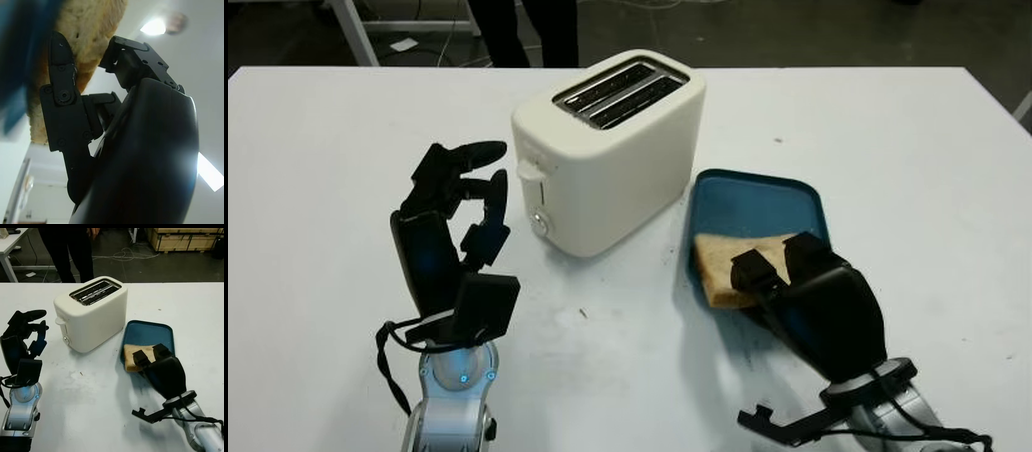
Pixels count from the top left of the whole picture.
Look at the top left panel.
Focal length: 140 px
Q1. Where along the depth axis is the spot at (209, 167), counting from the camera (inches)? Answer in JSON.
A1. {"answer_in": 76.7}

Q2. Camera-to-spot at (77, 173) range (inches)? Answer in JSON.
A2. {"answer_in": 2.7}

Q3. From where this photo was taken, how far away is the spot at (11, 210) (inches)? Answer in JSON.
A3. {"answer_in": 48.4}

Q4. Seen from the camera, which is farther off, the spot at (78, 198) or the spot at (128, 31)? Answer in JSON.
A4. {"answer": "spot at (128, 31)"}

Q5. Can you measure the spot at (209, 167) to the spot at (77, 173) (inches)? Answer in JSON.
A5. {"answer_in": 93.6}

